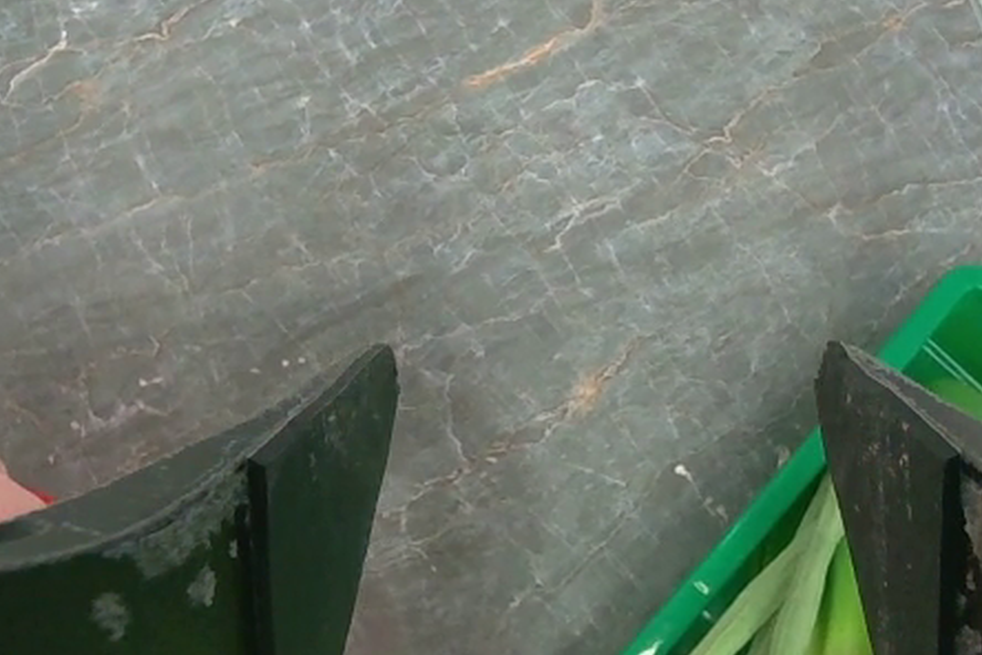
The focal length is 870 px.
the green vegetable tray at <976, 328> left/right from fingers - 16.5 cm right
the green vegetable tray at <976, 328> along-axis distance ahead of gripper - 13.8 cm
